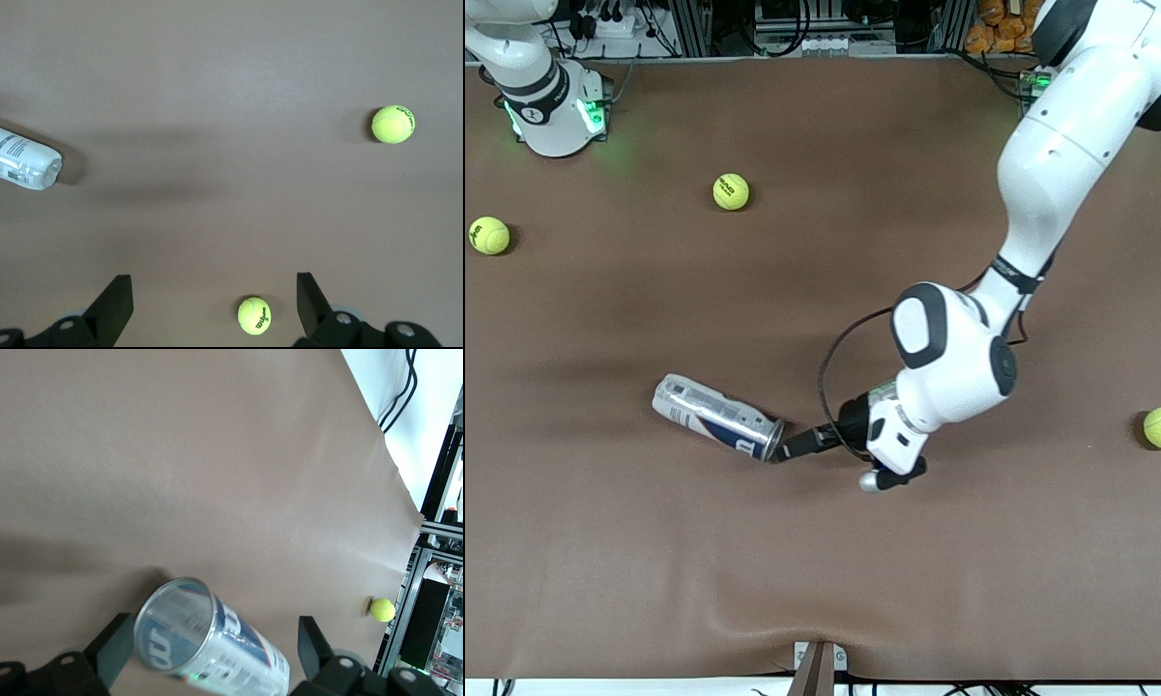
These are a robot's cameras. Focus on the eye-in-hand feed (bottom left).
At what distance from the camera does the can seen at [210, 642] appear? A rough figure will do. About 0.19 m.
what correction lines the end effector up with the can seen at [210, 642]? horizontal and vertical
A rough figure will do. Translate 0.01 m left and 0.02 m down.
